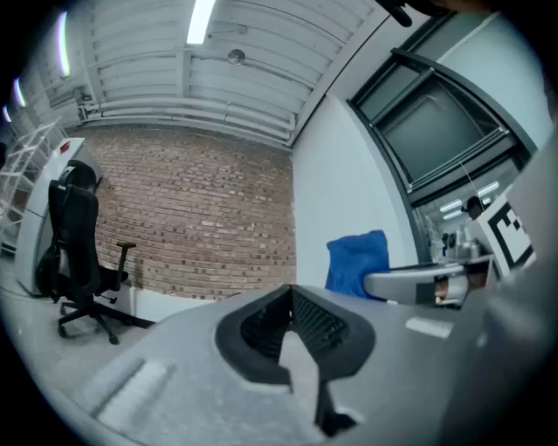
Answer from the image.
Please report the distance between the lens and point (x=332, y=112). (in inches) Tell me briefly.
Seen from the camera, point (x=332, y=112) lies at a depth of 47.9 in.

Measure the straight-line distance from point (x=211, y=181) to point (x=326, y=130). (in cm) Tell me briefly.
Between point (x=211, y=181) and point (x=326, y=130), the distance is 145.3 cm.

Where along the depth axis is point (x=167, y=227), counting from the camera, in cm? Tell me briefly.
Looking through the camera, point (x=167, y=227) is about 104.9 cm away.

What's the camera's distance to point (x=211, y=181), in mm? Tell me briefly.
Point (x=211, y=181) is at a depth of 1358 mm.

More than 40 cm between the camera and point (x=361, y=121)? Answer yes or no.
yes

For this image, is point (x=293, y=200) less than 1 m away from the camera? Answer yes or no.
no

